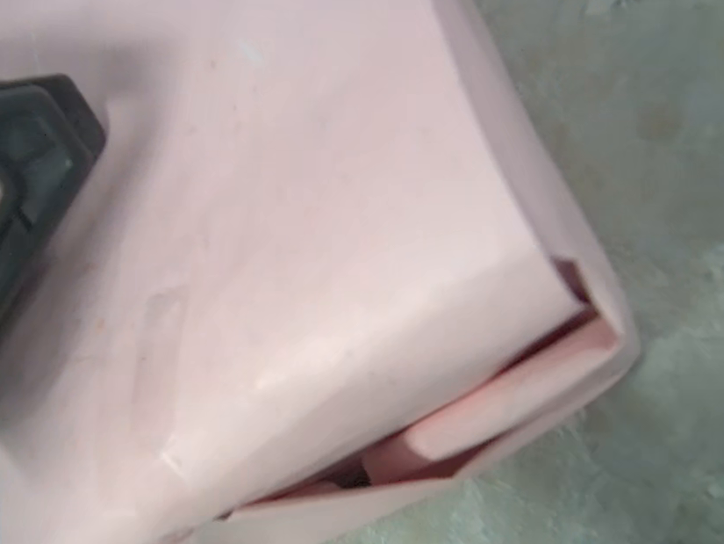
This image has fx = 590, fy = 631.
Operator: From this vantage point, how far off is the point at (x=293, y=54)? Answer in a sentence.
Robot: It's about 9.5 centimeters away.
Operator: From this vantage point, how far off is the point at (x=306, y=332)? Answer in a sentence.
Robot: It's about 8.0 centimeters away.
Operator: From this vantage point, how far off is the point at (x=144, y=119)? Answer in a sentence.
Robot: It's about 11.6 centimeters away.
